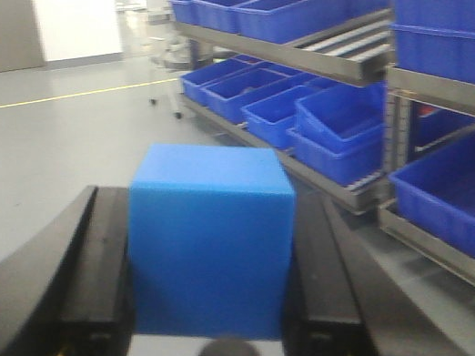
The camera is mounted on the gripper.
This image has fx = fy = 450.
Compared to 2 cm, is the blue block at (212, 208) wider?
Yes.
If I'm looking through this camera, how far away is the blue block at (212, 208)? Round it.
~4 in.
